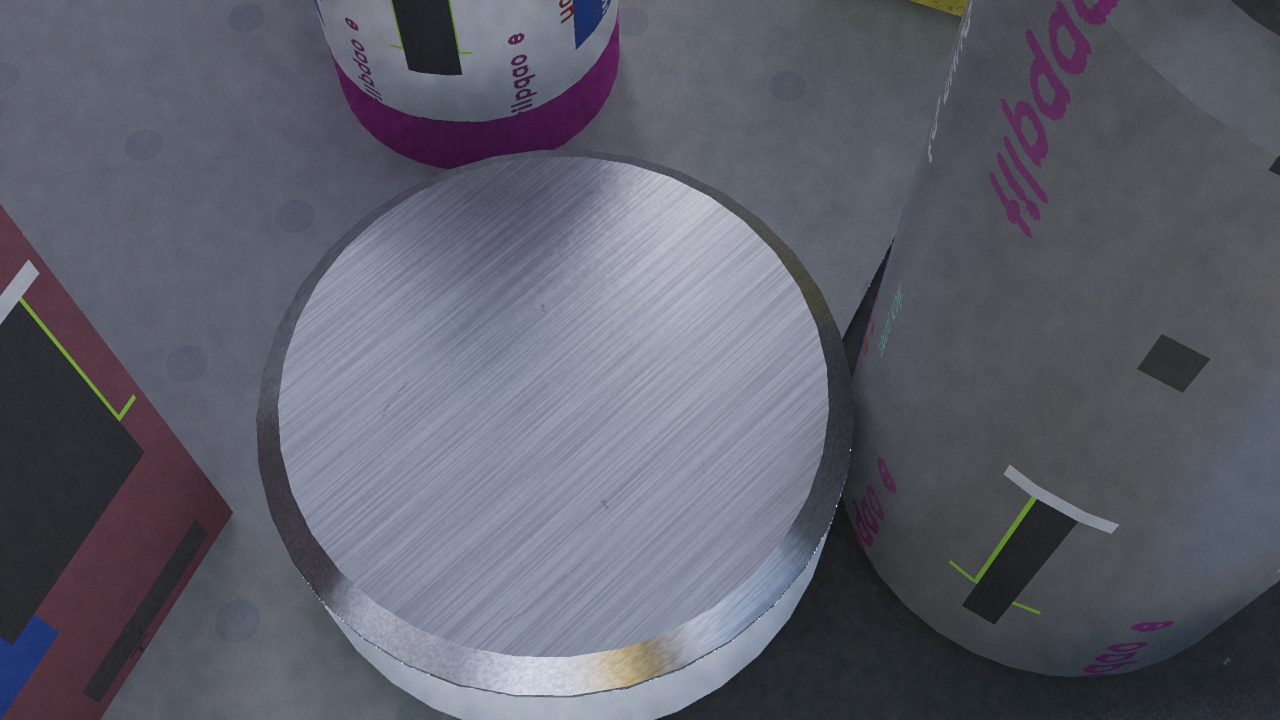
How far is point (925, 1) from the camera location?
270 millimetres

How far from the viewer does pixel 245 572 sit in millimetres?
225

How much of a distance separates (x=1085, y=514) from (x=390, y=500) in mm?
90

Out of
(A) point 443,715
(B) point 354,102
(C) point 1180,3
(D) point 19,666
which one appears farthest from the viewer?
(B) point 354,102

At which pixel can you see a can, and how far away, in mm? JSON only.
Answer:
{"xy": [557, 437], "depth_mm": 197}

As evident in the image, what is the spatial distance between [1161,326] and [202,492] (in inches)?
5.73

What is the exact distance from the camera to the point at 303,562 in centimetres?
19.2

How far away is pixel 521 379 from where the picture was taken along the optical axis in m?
0.201

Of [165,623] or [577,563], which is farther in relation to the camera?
[165,623]

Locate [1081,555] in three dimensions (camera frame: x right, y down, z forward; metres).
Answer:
(0.052, 0.023, 0.170)

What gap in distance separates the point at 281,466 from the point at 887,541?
0.087 metres

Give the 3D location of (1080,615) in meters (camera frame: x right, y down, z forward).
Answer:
(0.058, 0.033, 0.187)

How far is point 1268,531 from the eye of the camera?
0.154m

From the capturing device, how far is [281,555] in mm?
226

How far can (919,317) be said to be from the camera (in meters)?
0.165

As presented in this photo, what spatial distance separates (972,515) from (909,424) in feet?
0.045

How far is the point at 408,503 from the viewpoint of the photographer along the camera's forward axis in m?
0.193
